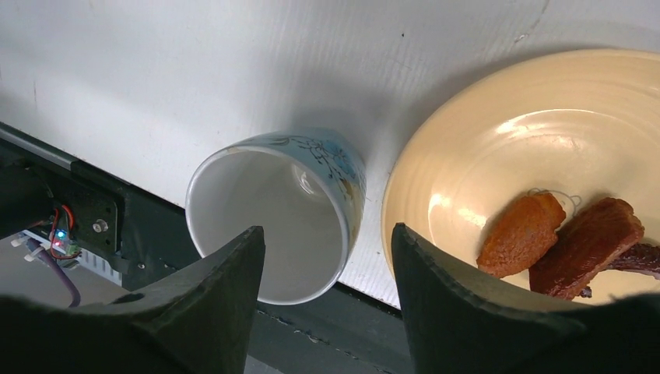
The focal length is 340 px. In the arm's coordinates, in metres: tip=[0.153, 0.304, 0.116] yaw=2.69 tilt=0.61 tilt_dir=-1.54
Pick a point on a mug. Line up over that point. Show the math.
Mug: at (280, 183)
Going straight down, the gripper lands at: (366, 177)
Gap right in the picture: about -0.057 m
Gap up in the picture: about -0.006 m
Picture right, in the arm's axes = (cos(yaw), sin(yaw)) = (cos(2.69), sin(2.69)) = (-0.900, 0.436)
Picture up, in the arm's axes = (-sin(yaw), cos(yaw)) = (-0.436, -0.900)
Move = gap right * picture right + gap up * picture up = -0.057 * (-0.900, 0.436) + (-0.006) * (-0.436, -0.900) = (0.054, -0.019) m
Goal = tip + move = (0.153, 0.304) + (0.054, -0.019) = (0.207, 0.285) m
Length of the move = sqrt(0.054^2 + (-0.019)^2) = 0.057 m
Lined up before moving (within 0.02 m)? 0.057 >= 0.02, so no
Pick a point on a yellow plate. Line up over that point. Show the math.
Yellow plate: at (549, 128)
Going straight down, the gripper lands at: (366, 177)
Gap right in the picture: about 0.104 m
Gap up in the picture: about 0.035 m
Picture right, in the arm's axes = (cos(yaw), sin(yaw)) = (cos(2.69), sin(2.69)) = (-0.900, 0.436)
Picture up, in the arm's axes = (-sin(yaw), cos(yaw)) = (-0.436, -0.900)
Move = gap right * picture right + gap up * picture up = 0.104 * (-0.900, 0.436) + 0.035 * (-0.436, -0.900) = (-0.109, 0.014) m
Goal = tip + move = (0.153, 0.304) + (-0.109, 0.014) = (0.044, 0.318) m
Length of the move = sqrt((-0.109)^2 + 0.014^2) = 0.110 m
Lined up before moving (within 0.02 m)? 0.110 >= 0.02, so no
